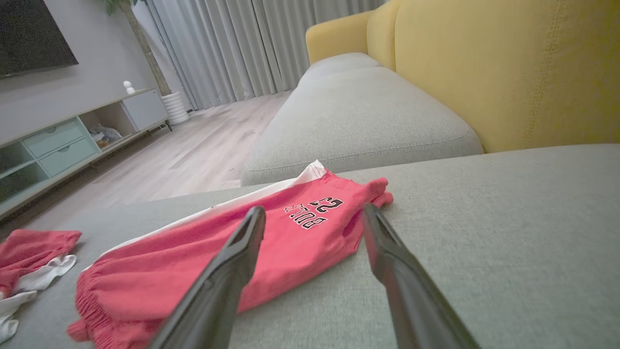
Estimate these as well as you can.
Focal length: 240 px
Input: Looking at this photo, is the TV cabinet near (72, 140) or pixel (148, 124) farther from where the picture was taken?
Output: pixel (148, 124)
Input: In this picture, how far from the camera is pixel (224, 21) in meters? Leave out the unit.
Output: 3.06
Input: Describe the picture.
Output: A gripper reaches toward a red garment with white trim lying on a grey sofa with yellow cushions, in a living room with a low cabinet, a potted plant and grey curtains.
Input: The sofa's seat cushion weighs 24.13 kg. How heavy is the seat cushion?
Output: The seat cushion weighs 24.13 kg.
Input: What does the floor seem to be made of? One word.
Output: Wood
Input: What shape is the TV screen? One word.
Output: Rectangular
